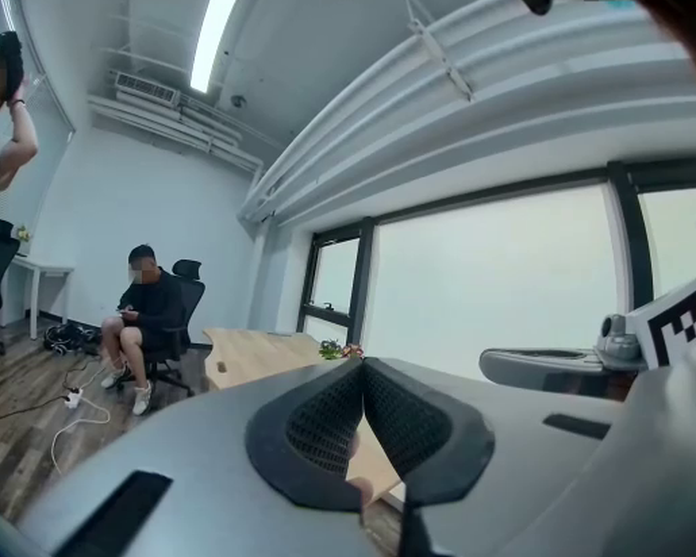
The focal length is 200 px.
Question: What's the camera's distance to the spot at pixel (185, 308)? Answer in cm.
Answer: It's roughly 152.8 centimetres from the lens.

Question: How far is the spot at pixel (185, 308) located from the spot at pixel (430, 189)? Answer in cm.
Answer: Roughly 211.6 centimetres.

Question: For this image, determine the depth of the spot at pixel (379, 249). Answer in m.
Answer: Around 1.646 metres.

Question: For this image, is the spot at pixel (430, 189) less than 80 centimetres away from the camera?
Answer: No.

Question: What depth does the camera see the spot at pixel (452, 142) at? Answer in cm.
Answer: It's about 88.1 centimetres away.

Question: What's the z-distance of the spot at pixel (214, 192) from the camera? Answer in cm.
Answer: It's about 244.1 centimetres away.

